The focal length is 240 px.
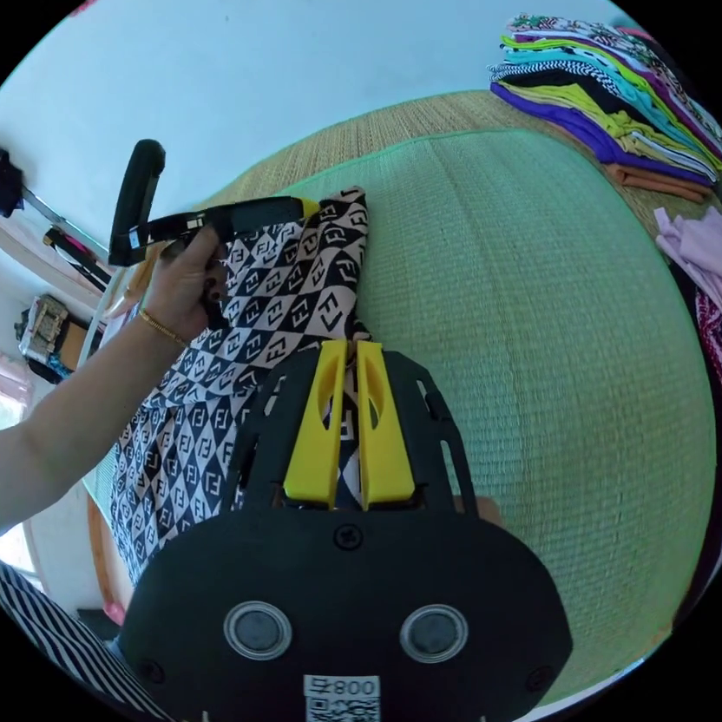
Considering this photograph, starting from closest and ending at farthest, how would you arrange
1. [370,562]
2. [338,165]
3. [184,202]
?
1. [370,562]
2. [338,165]
3. [184,202]

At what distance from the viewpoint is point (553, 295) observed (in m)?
0.18

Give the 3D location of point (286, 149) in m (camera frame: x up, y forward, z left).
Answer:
(0.640, 0.554, 0.219)

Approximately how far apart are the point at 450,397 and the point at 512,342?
7.1 centimetres

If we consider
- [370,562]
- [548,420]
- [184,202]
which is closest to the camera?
[370,562]

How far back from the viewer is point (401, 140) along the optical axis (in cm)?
35.6

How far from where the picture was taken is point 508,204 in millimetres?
227

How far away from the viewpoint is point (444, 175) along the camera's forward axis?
0.915 feet

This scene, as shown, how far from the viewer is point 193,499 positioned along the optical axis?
25.4 cm

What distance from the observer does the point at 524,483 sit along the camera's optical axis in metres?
0.15

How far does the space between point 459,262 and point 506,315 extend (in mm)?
75

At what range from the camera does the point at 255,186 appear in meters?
0.53

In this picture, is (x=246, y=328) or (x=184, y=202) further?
(x=184, y=202)

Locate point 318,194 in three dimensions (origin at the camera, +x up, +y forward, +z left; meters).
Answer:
(0.302, 0.380, 0.074)

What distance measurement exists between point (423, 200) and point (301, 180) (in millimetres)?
319

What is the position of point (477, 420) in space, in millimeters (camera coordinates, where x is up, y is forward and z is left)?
(-47, 180, -93)

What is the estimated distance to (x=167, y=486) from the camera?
28.6 cm

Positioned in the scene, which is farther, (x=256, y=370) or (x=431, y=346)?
(x=256, y=370)

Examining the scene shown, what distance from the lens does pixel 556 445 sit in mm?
148

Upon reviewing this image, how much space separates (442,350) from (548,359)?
0.09 meters

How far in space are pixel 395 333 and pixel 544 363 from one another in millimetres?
138

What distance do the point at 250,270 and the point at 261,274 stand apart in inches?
1.22
